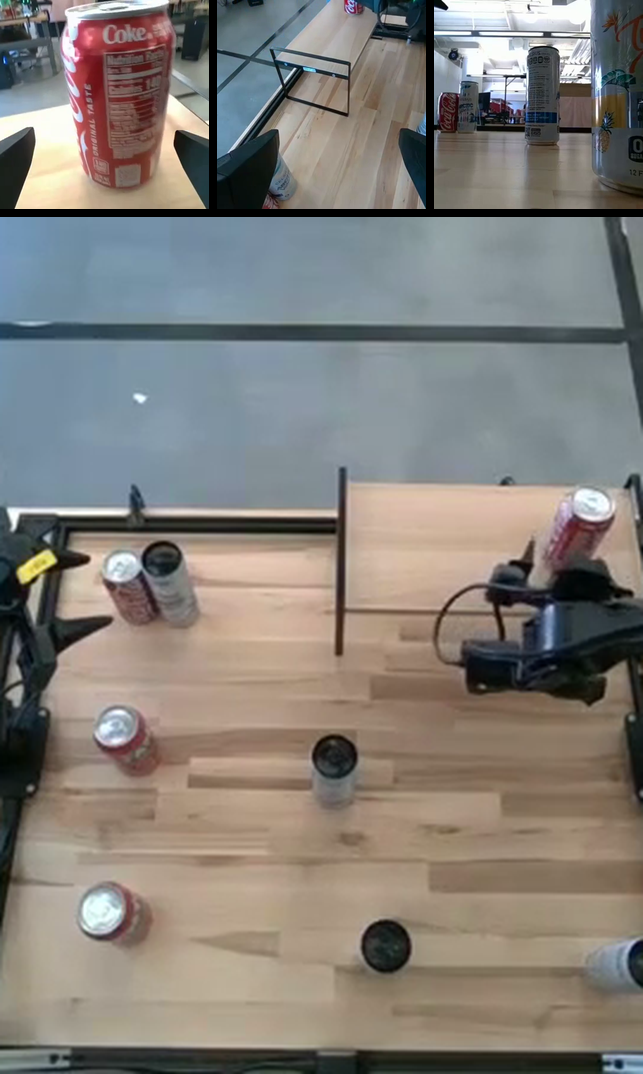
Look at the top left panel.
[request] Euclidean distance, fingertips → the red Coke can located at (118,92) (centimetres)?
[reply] 2.7 cm
